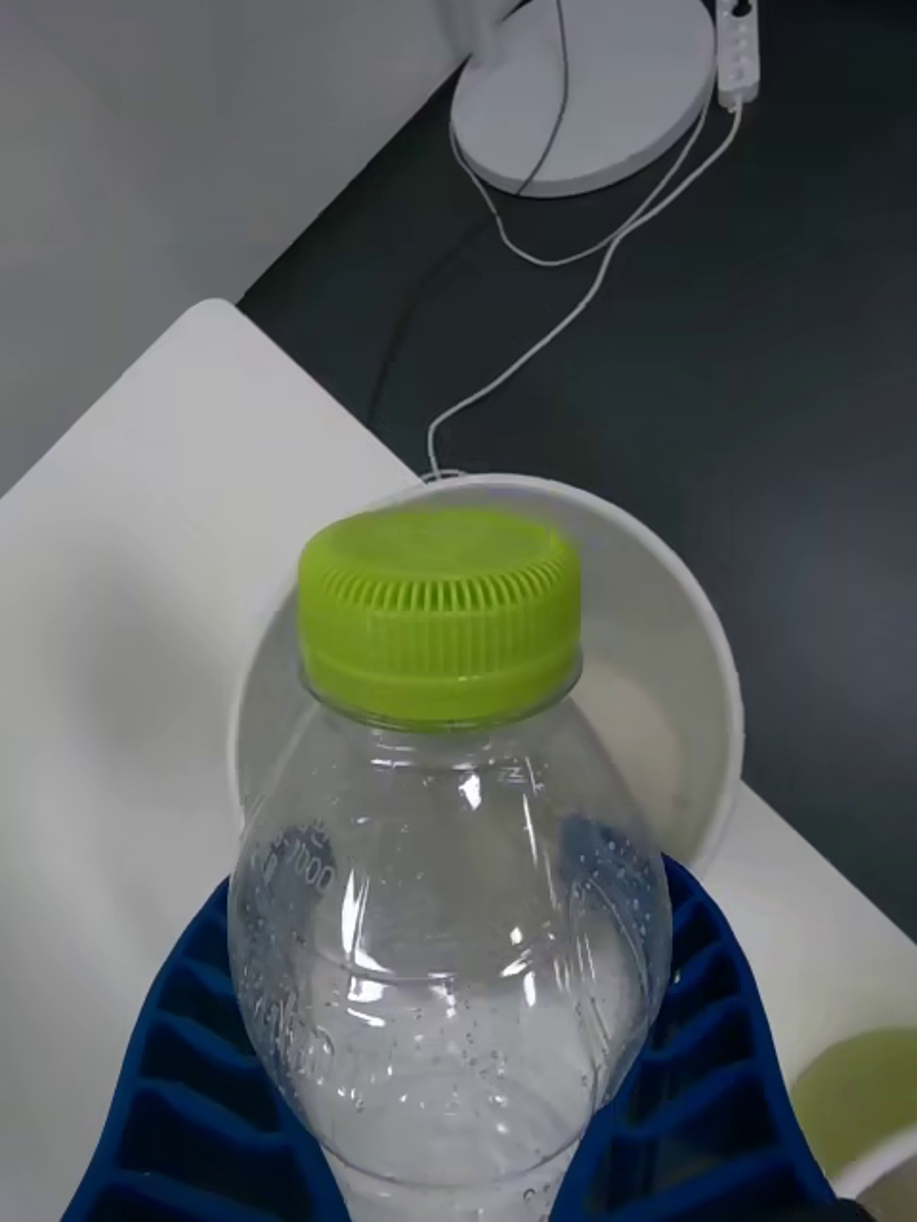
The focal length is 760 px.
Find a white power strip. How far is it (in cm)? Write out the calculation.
Pixel: (742, 48)
Edges: (718, 56), (760, 55)
Size in pixels = sqrt((760 - 718)^2 + (56 - 55)^2) = 42 px
Physical size ≈ 8.1 cm
Distance from the camera = focal length * physical size / size in pixels = 760 * 8.1 / 42 = 146.6 cm
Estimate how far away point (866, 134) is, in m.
1.42
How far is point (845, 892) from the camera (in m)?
0.43
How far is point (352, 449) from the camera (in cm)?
63.3
